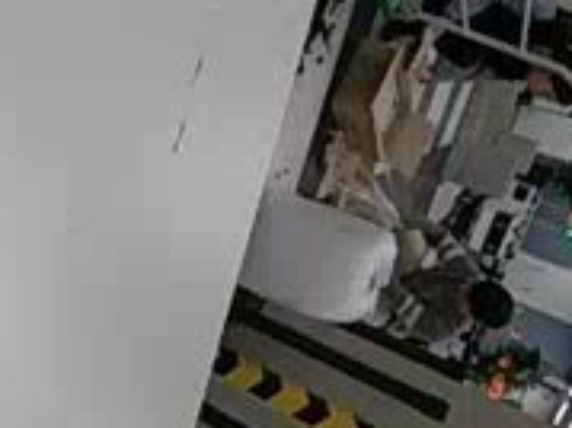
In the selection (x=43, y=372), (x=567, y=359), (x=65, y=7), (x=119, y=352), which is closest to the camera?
(x=65, y=7)

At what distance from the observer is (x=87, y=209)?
1.035 ft

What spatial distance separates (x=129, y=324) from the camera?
0.402 metres

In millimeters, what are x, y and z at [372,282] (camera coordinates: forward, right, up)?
(2490, 276, -234)

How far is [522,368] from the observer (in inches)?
438.37

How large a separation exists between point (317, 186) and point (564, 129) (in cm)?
799.9

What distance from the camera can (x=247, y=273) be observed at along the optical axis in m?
2.557

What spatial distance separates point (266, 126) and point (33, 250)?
22.2 cm

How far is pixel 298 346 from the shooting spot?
2560 millimetres

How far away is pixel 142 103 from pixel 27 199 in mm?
80

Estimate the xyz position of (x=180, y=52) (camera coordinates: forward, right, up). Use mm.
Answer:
(339, -52, 80)

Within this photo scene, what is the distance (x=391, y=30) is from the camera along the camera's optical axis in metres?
3.310

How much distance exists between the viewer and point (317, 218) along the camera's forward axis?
2545mm

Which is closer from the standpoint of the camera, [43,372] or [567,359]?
[43,372]

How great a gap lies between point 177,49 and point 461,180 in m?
6.636

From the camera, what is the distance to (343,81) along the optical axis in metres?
3.090

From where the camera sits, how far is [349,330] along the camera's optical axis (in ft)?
9.342

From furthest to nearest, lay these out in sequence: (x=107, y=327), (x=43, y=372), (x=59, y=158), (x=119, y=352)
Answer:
(x=119, y=352) → (x=107, y=327) → (x=43, y=372) → (x=59, y=158)

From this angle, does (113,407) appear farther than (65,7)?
Yes

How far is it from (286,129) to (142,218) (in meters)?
2.373

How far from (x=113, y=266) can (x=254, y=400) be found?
241.2 centimetres

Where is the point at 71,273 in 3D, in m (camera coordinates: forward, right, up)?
(0.323, -0.103, -0.029)

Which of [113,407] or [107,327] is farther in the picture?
[113,407]
